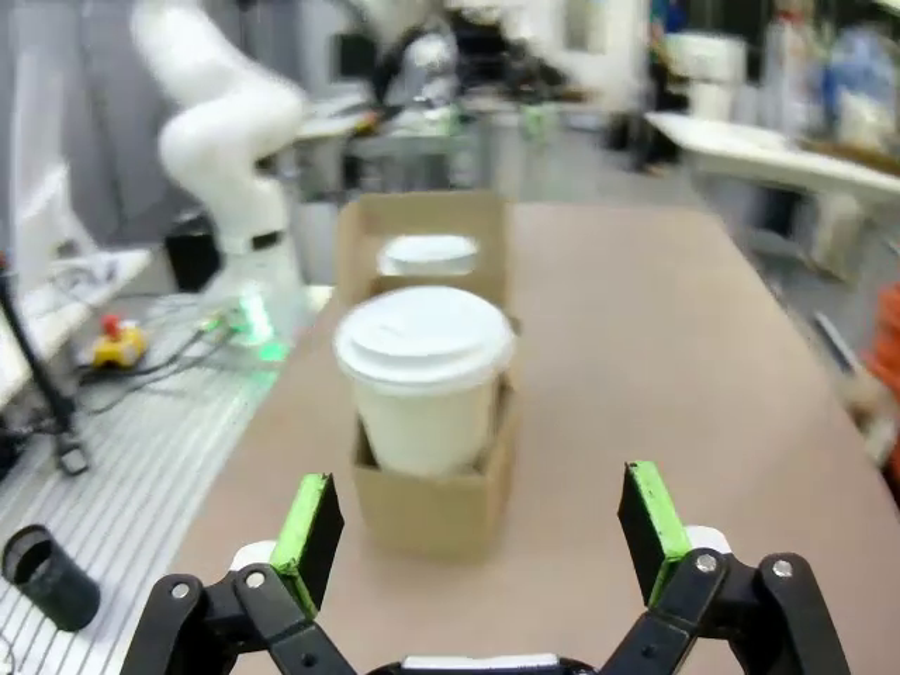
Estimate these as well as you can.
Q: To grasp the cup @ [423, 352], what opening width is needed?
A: around 8.6 centimeters
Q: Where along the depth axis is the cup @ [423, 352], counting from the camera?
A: around 24.2 centimeters
